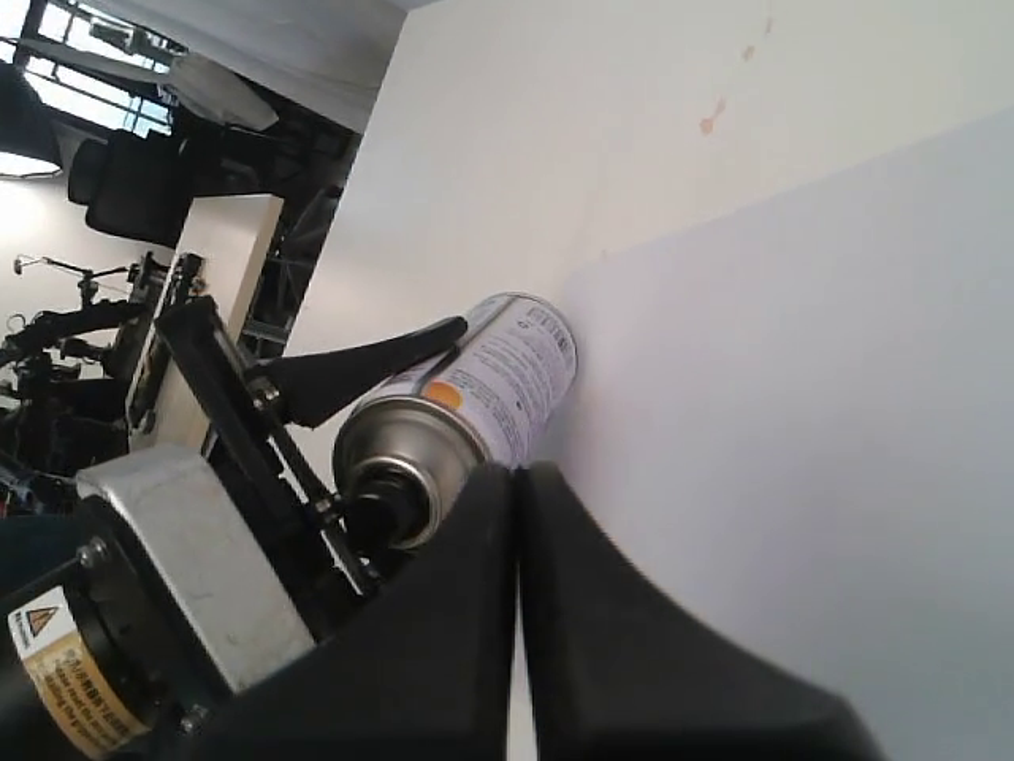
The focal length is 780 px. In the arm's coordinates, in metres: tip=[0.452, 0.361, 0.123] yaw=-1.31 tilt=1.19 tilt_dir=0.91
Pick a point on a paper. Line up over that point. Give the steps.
Paper: at (783, 432)
Where the gripper would land: (969, 642)
Error right in the image ≈ -0.040 m
Error up in the image ≈ 0.067 m
Image right, in the arm's axes = (cos(yaw), sin(yaw)) = (cos(-1.31), sin(-1.31)) = (0.258, -0.966)
Image up, in the arm's axes = (-sin(yaw), cos(yaw)) = (0.966, 0.258)
Move = error right × image right + error up × image up = -0.040 × (0.258, -0.966) + 0.067 × (0.966, 0.258) = (0.054, 0.056) m
Goal = tip + move = (0.452, 0.361) + (0.054, 0.056) = (0.506, 0.417) m
Length of the move = √(0.054² + 0.056²) = 0.078 m
Already lined up (within 0.02 m)? 0.078 ≥ 0.02, so no
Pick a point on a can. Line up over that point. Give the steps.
Can: at (472, 405)
Where the gripper would land: (969, 642)
Error right in the image ≈ -0.082 m
Error up in the image ≈ 0.066 m
Image right, in the arm's axes = (cos(yaw), sin(yaw)) = (cos(-1.31), sin(-1.31)) = (0.258, -0.966)
Image up, in the arm's axes = (-sin(yaw), cos(yaw)) = (0.966, 0.258)
Move = error right × image right + error up × image up = -0.082 × (0.258, -0.966) + 0.066 × (0.966, 0.258) = (0.043, 0.096) m
Goal = tip + move = (0.452, 0.361) + (0.043, 0.096) = (0.495, 0.457) m
Length of the move = √(0.043² + 0.096²) = 0.105 m
Already lined up (within 0.02 m)? 0.105 ≥ 0.02, so no
